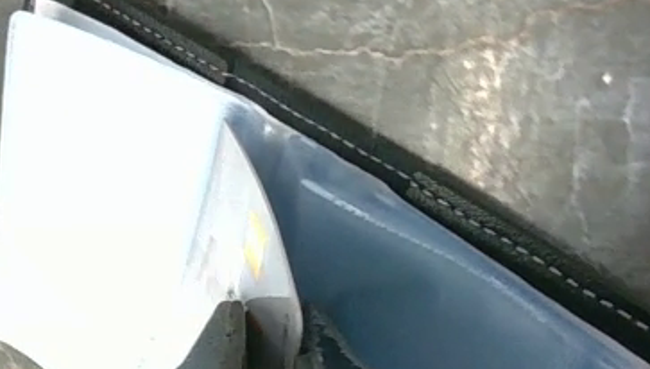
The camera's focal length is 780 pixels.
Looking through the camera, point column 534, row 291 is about 5.0 inches away.
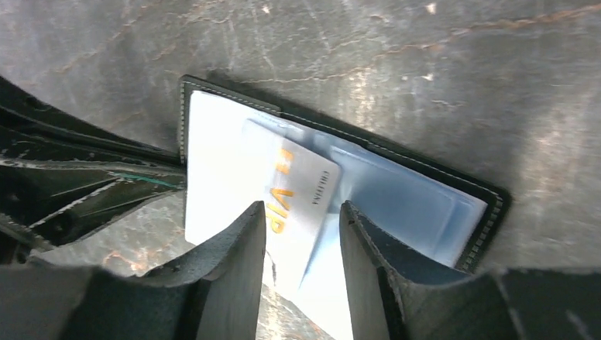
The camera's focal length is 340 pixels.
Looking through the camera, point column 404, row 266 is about 3.1 inches away.
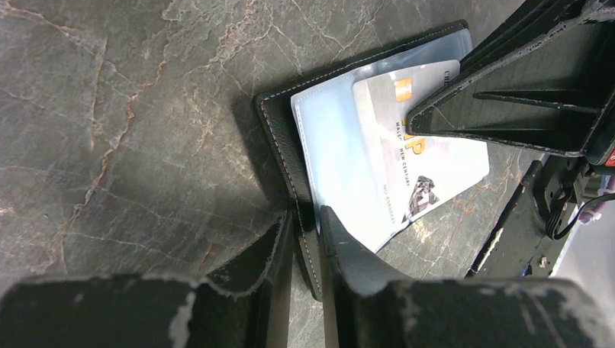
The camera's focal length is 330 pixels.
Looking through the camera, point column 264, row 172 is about 5.7 inches away.
